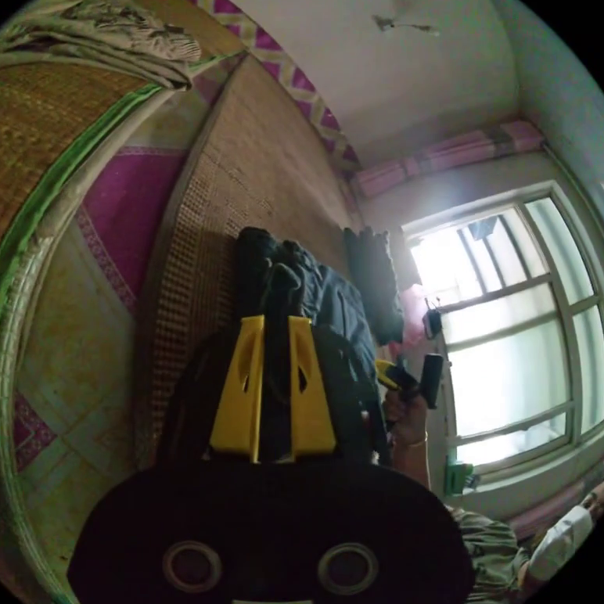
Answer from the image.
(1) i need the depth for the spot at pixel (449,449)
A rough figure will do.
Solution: 166cm
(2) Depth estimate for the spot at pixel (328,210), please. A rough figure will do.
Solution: 101cm
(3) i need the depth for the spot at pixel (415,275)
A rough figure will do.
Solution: 202cm
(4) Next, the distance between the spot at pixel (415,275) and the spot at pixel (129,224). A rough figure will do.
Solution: 225cm
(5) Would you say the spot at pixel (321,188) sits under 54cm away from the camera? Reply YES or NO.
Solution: NO
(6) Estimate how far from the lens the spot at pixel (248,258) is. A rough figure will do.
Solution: 31cm
